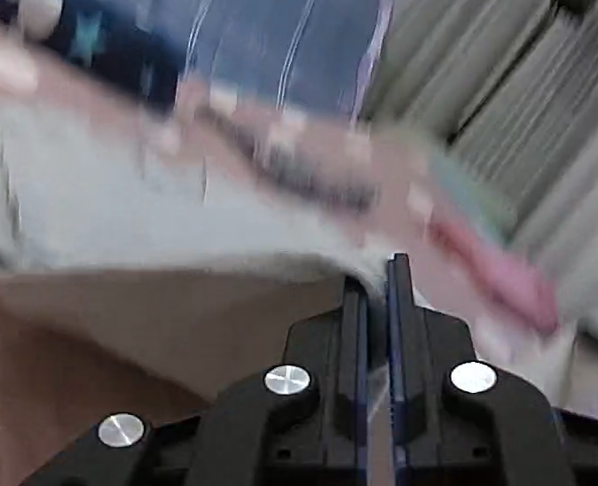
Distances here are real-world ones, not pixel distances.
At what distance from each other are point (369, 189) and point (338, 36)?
0.88 meters

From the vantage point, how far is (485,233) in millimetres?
1295

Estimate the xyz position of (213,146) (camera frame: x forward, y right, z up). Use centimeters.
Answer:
(71.4, -11.5, 12.4)

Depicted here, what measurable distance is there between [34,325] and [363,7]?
1.56 meters

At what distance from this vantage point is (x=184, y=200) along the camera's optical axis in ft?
1.74

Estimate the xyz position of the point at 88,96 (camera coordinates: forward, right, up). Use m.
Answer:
(0.566, -0.240, 0.153)

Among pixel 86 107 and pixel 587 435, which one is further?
pixel 86 107

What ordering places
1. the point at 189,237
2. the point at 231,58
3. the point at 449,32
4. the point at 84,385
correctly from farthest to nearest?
the point at 449,32 > the point at 231,58 > the point at 189,237 > the point at 84,385

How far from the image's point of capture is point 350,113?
63.73 inches

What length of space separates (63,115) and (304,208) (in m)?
0.34

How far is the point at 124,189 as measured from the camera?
0.47m

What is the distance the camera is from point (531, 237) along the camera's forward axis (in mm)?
1478

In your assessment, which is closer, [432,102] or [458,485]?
[458,485]

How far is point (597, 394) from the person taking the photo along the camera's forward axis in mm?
391

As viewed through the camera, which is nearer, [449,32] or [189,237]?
[189,237]

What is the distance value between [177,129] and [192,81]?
0.51 meters

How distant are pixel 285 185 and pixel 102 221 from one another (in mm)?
330

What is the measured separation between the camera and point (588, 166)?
137.6 cm

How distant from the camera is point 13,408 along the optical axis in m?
0.23

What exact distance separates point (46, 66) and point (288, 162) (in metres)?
0.34

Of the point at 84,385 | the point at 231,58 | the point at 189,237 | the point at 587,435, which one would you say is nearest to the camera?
the point at 587,435

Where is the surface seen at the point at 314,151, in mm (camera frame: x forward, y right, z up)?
(1141, 32, 192)

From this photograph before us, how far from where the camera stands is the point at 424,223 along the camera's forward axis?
1.10 meters
